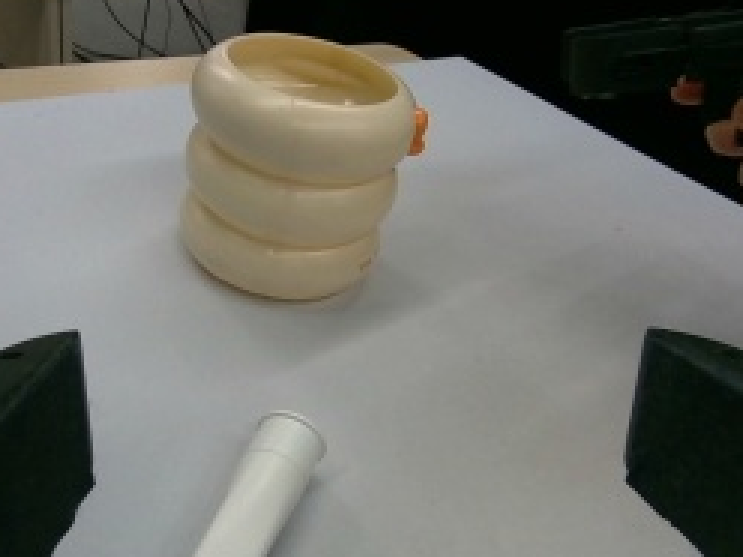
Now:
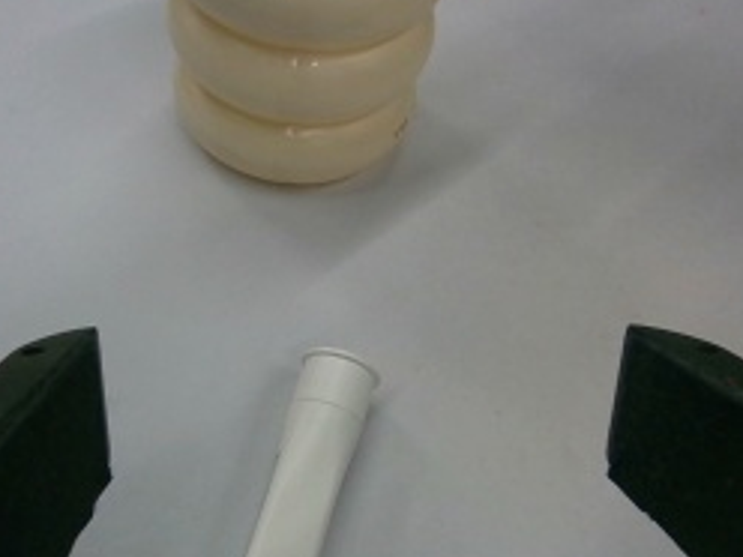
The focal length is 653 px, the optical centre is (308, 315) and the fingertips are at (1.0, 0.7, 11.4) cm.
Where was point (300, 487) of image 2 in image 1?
[243, 522]
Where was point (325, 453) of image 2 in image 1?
[270, 497]
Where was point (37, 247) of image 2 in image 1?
[37, 313]
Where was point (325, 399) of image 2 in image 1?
[277, 452]
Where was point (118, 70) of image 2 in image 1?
[134, 199]
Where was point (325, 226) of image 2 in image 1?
[293, 334]
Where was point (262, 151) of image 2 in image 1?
[247, 263]
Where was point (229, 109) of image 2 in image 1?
[223, 225]
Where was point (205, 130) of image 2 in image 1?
[200, 243]
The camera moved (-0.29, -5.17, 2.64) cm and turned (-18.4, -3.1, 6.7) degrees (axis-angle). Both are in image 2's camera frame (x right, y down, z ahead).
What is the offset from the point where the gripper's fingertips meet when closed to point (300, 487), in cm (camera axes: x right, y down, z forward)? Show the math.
In image 1: (243, 522)
Lens distortion: small
With the camera's turn undone = (243, 522) rotated by (18.4, 3.1, -6.7) degrees = (292, 310)
Shift in y = 310 - 487 = -177 px
Pixels from centre = 310 - 315 = -5 px
Depth = (focal length * move down - pixels from centre * move ahead) / shift = (653 * (-5.17) - (-5) * 2.64) / (-177) = (-3376.01 - (-13.2)) / (-177) = -3362.81 / (-177) = 19.0 cm
Right of the camera = (x - centre x) * depth / focal length = (300 - 308) * 19.0 / 653 = -0.2 cm
Down from the camera = (y - centre y) * depth / focal length = (487 - 315) * 19.0 / 653 = 5.0 cm
Offset = (right, down, depth) - fingertips = (-0.2, 5.0, 19.0) - (1.0, 0.7, 11.4) = (-1.2, 4.3, 7.6) cm
Between the fingers? no
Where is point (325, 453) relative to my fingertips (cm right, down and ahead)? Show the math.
In image 1: (270, 497)
Lens distortion: small
With the camera's turn undone = (270, 497) rotated by (18.4, 3.1, -6.7) degrees = (315, 284)
Shift in y = 284 - 453 = -169 px
Pixels from centre = 284 - 315 = -31 px
Depth = (focal length * move down - pixels from centre * move ahead) / shift = (653 * (-5.17) - (-31) * 2.64) / (-169) = (-3376.01 - (-81.84)) / (-169) = -3294.17 / (-169) = 19.5 cm
Right of the camera = (x - centre x) * depth / focal length = (325 - 308) * 19.5 / 653 = 0.5 cm
Down from the camera = (y - centre y) * depth / focal length = (453 - 315) * 19.5 / 653 = 4.1 cm
Offset = (right, down, depth) - fingertips = (0.5, 4.1, 19.5) - (1.0, 0.7, 11.4) = (-0.5, 3.4, 8.1) cm
Between the fingers? no
